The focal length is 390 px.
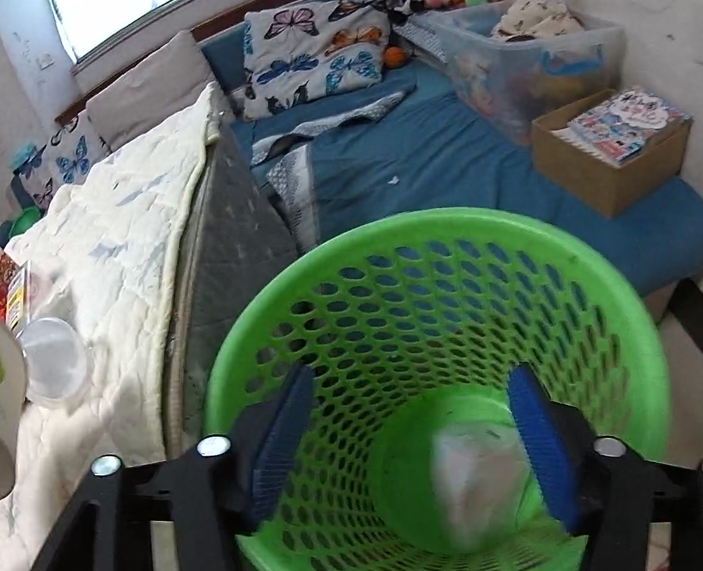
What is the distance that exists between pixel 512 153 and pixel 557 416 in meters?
0.766

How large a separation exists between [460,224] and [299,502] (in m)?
0.229

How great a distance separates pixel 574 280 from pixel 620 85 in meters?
0.734

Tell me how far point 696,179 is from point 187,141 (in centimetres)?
88.3

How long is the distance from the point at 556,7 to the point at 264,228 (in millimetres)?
731

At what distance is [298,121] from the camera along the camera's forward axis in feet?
3.969

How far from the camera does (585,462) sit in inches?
2.62

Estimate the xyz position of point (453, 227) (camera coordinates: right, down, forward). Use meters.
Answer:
(0.074, -0.042, 0.274)

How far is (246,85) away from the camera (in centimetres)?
141.2

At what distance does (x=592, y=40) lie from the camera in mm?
538

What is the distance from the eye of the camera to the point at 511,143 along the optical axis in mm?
751

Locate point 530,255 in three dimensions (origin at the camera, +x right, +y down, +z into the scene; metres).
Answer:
(0.122, -0.020, 0.249)

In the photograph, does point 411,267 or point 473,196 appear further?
point 473,196

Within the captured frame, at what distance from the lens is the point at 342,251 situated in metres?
0.291

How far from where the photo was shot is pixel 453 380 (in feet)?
1.349

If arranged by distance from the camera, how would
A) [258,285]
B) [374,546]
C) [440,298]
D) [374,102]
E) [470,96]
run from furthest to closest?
[374,102] → [470,96] → [258,285] → [440,298] → [374,546]

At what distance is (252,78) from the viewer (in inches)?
54.12

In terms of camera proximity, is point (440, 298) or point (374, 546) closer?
point (374, 546)

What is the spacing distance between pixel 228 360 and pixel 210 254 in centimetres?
12.3

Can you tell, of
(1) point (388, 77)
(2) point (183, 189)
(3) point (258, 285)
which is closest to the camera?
(2) point (183, 189)

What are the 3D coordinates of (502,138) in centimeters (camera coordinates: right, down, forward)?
(32.5, -32.6, 77.3)

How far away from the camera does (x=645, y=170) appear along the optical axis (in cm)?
50.7
